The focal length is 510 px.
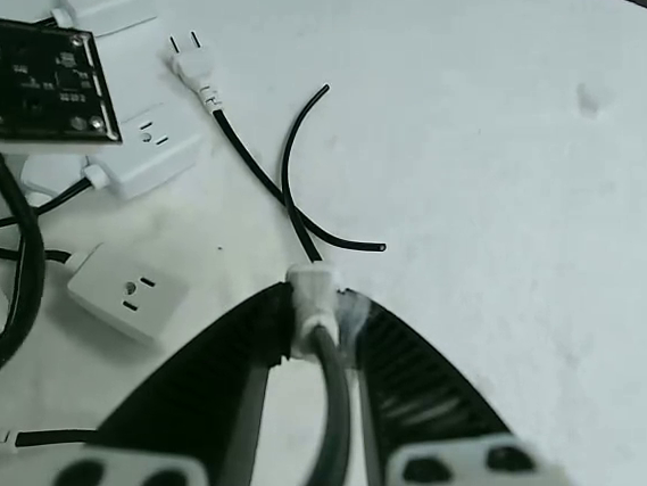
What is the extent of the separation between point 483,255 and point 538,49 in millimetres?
169

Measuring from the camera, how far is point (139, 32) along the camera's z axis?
0.981 feet

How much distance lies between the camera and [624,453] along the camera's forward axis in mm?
237

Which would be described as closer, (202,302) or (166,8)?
(202,302)

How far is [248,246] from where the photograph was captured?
0.833 ft

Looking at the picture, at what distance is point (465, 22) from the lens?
345 mm

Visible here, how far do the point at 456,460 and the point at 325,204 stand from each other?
199 mm

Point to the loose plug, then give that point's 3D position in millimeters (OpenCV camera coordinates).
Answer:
(193, 60), at (-71, -100, 282)

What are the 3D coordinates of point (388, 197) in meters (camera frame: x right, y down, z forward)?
(0.035, -0.025, 0.278)

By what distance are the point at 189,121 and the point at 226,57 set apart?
2.60 inches

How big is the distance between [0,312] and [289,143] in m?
0.155

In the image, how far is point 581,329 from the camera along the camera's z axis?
0.856 feet

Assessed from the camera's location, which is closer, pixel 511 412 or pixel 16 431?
pixel 16 431

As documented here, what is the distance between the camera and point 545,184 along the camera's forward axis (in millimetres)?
297

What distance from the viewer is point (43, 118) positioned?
0.130m

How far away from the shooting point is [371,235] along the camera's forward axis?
0.266 metres

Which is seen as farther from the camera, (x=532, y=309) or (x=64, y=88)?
(x=532, y=309)

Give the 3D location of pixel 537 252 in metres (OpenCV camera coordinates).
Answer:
(0.117, 0.005, 0.277)
